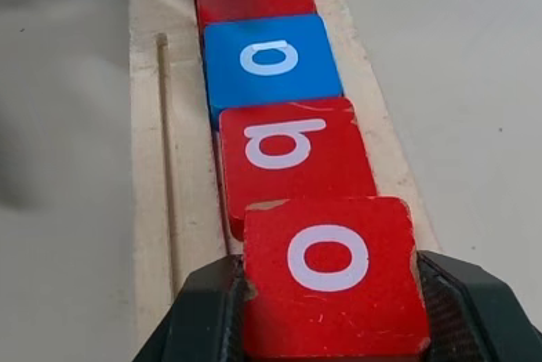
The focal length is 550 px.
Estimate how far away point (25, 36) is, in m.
0.15
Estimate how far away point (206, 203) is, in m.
0.11
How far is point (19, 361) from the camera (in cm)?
9.9
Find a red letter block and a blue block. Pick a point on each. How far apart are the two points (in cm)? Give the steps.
Red letter block: pixel (335, 301), depth ≈ 8.8 cm
Blue block: pixel (269, 60), depth ≈ 12.6 cm
Offset in the image plane ≈ 5.1 cm
Depth offset = 12.6 - 8.8 = 3.8 cm
Total distance = sqrt(offset in the image plane^2 + depth offset^2) = sqrt(5.1^2 + 3.8^2) = 6.4 cm
